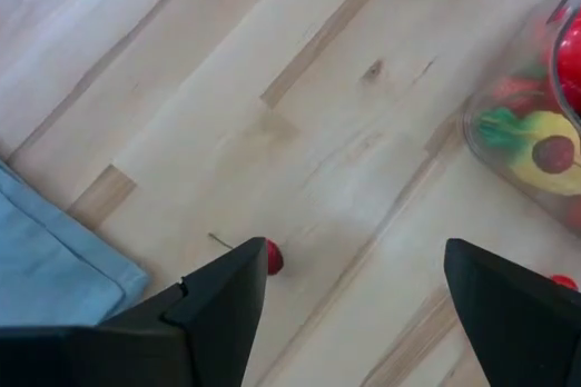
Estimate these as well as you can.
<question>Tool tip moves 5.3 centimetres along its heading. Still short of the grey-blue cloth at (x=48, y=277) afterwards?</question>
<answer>Yes</answer>
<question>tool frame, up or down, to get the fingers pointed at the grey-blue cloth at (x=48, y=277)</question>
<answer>Down</answer>
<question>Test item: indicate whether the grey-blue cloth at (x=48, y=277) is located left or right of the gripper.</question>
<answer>Left</answer>
